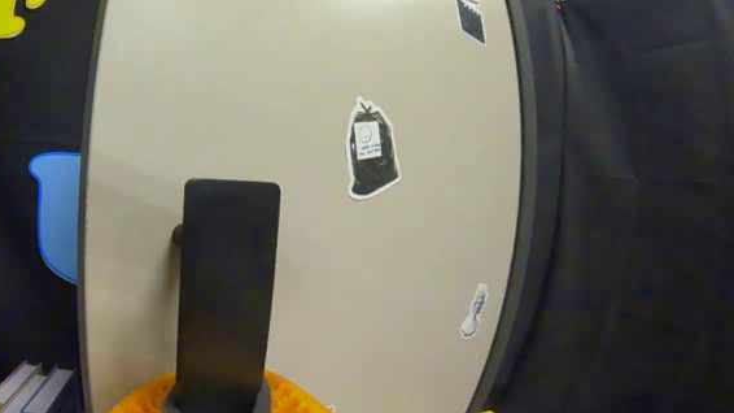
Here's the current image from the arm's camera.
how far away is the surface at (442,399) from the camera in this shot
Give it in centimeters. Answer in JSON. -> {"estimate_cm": 32.9}
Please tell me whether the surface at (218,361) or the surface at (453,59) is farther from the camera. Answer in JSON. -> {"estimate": "surface at (453,59)"}
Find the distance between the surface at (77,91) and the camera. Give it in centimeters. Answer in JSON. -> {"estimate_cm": 64.1}
